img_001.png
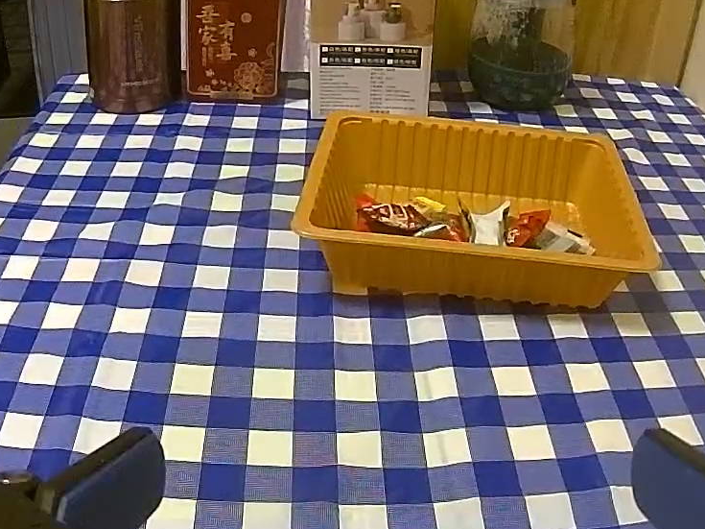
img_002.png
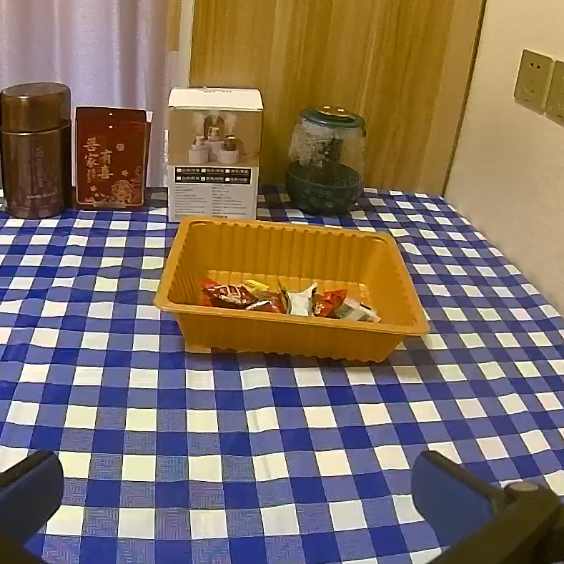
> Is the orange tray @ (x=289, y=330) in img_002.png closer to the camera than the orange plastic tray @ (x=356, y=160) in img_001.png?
yes
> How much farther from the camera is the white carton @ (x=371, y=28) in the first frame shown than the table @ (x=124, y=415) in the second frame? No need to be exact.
26 cm
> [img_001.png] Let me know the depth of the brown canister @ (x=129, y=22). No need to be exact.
71 cm
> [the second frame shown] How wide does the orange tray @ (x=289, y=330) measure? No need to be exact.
27 cm
